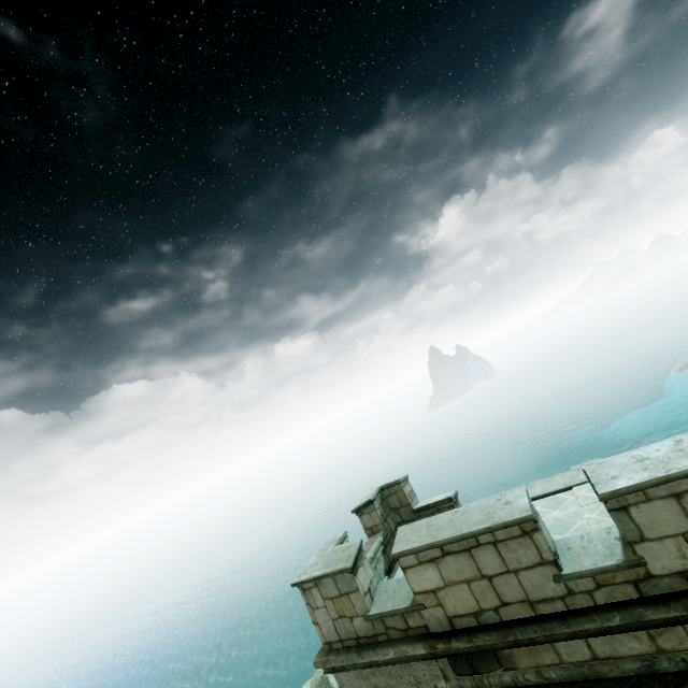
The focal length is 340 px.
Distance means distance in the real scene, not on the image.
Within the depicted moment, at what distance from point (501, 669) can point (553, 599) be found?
1359mm

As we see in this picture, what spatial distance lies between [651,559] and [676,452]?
4.24ft

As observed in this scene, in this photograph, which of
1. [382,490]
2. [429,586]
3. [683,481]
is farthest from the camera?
[382,490]

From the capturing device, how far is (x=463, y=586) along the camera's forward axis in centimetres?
495

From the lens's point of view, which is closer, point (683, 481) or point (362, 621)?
point (683, 481)

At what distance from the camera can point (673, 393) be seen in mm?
62625

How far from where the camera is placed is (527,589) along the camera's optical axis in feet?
15.1

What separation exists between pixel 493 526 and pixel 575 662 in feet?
6.10

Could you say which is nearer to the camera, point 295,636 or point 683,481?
point 683,481

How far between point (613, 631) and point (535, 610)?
2.69 feet

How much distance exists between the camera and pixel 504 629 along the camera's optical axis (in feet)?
15.2

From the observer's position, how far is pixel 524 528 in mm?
4582

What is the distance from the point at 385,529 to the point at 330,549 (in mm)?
2317

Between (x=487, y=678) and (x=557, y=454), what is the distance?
8346 cm

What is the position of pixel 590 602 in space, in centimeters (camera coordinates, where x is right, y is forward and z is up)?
(308, 430, -323)

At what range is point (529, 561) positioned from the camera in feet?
15.0

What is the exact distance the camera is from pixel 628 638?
4156 millimetres

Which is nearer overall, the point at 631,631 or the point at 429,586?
the point at 631,631

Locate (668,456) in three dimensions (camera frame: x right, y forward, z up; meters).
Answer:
(3.90, 4.14, -1.35)

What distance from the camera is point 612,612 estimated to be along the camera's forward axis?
4.11 metres

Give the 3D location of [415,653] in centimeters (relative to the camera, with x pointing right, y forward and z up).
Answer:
(107, 515, -463)

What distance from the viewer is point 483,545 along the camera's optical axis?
482cm

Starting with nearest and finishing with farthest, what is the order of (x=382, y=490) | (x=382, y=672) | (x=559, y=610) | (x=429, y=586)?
(x=559, y=610), (x=429, y=586), (x=382, y=672), (x=382, y=490)
